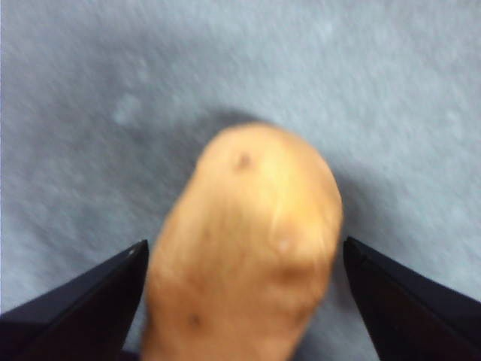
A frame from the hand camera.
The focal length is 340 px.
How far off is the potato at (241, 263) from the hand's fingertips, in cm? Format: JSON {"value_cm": 3.4}
